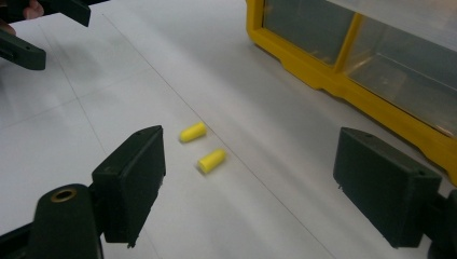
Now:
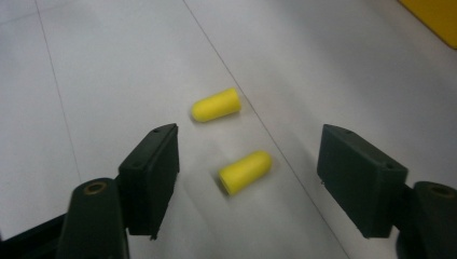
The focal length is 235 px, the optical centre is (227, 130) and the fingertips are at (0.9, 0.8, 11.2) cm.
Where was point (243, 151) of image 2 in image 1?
[210, 151]
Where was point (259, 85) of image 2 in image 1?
[215, 120]
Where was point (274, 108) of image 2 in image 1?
[225, 130]
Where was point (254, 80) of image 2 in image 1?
[212, 117]
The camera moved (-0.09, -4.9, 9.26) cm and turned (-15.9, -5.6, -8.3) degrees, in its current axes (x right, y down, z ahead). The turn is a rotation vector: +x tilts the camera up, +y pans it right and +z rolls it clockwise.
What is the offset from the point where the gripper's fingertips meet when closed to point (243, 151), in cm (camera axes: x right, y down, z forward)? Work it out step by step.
Same point in image 1: (210, 151)
Lens distortion: small
With the camera's turn undone = (210, 151) rotated by (15.9, 5.6, 8.3) degrees = (235, 84)
Disparity in y = 84 - 151 = -67 px
Pixels from centre = 84 - 130 = -46 px
Depth = (focal length × move down - pixels from centre × move ahead) / disparity = (235 × (-4.9) - (-46) × 9.26) / (-67) = (-1151.5 - (-425.96)) / (-67) = -725.54 / (-67) = 10.8 cm
Right of the camera = (x - centre x) × depth / focal length = (243 - 227) × 10.8 / 235 = 0.7 cm
Down from the camera = (y - centre y) × depth / focal length = (151 - 130) × 10.8 / 235 = 1.0 cm
Offset = (right, down, depth) - fingertips = (0.7, 1.0, 10.8) - (0.9, 0.8, 11.2) = (-0.2, 0.2, -0.4) cm
Would the fingertips close on that exact spot? yes
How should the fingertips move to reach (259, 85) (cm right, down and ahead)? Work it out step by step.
Same point in image 1: (215, 120)
Lens distortion: small
With the camera's turn undone = (215, 120) rotated by (15.9, 5.6, 8.3) degrees = (245, 52)
Disparity in y = 52 - 85 = -33 px
Pixels from centre = 52 - 130 = -78 px
Depth = (focal length × move down - pixels from centre × move ahead) / disparity = (235 × (-4.9) - (-78) × 9.26) / (-33) = (-1151.5 - (-722.28)) / (-33) = -429.22 / (-33) = 13.0 cm
Right of the camera = (x - centre x) × depth / focal length = (259 - 227) × 13.0 / 235 = 1.8 cm
Down from the camera = (y - centre y) × depth / focal length = (85 - 130) × 13.0 / 235 = -2.5 cm
Offset = (right, down, depth) - fingertips = (1.8, -2.5, 13.0) - (0.9, 0.8, 11.2) = (0.9, -3.3, 1.8) cm
Would the fingertips close on that exact spot? no
